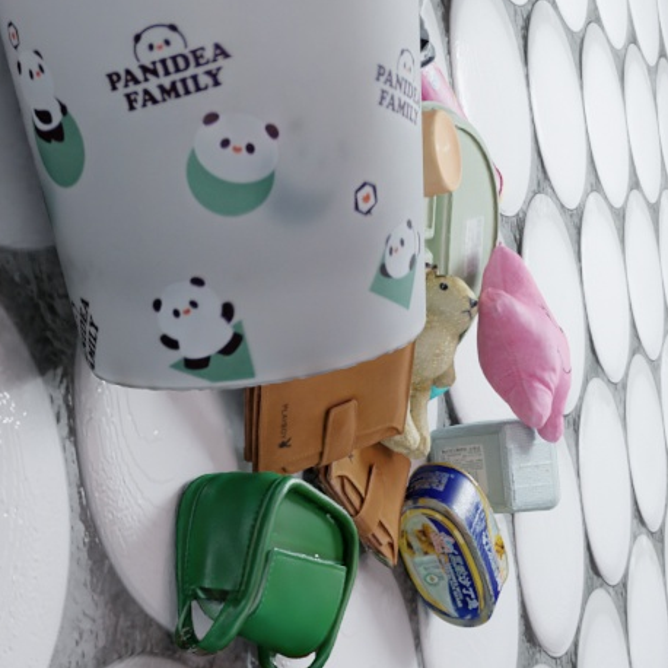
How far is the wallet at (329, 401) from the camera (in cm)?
89.3
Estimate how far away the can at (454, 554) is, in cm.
111.7
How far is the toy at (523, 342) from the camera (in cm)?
114.1
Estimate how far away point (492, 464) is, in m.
1.170
